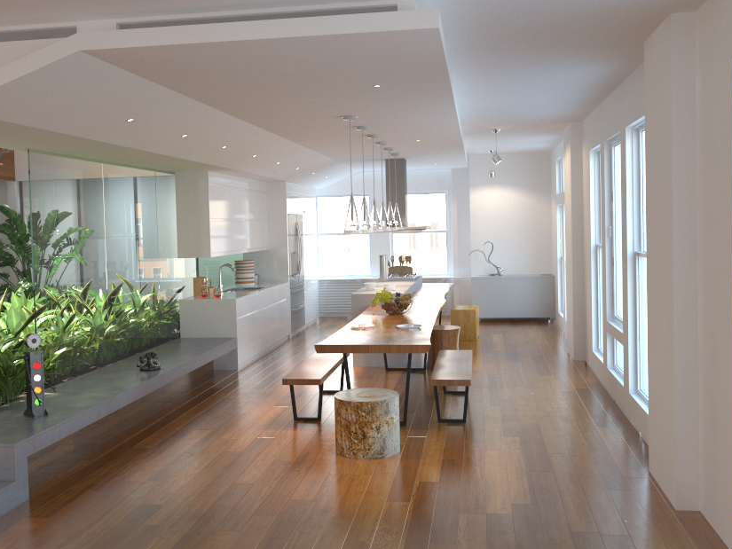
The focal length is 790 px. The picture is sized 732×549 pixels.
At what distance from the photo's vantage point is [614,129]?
6.75m

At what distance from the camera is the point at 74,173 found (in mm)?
6699

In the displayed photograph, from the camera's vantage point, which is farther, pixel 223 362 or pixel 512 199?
pixel 512 199

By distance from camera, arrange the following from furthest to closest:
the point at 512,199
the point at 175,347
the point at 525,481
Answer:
the point at 512,199 > the point at 175,347 > the point at 525,481

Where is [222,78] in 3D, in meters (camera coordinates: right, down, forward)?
(-0.88, -1.19, 4.75)

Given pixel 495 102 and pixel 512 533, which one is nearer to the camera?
pixel 512 533

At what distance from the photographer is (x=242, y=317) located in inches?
360

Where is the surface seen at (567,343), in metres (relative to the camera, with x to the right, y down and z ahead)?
(2.46, 0.84, 9.68)

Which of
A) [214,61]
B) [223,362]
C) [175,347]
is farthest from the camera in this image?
[223,362]

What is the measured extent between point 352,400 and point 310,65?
2.31m

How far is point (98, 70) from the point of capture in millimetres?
4279

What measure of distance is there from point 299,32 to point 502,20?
1207 mm

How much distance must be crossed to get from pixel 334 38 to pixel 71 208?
3.74 meters

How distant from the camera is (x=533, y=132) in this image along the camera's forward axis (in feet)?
32.1

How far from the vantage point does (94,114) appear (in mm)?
5017

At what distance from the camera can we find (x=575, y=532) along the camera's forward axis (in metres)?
4.10

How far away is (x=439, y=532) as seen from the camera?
4.14 metres

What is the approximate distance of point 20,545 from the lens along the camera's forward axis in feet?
13.4

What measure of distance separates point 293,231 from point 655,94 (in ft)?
24.7

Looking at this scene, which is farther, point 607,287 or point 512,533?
point 607,287

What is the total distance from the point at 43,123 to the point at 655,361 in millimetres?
4022

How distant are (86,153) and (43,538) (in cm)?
345

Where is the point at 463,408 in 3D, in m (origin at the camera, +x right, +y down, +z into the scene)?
(0.85, 1.16, 6.86)
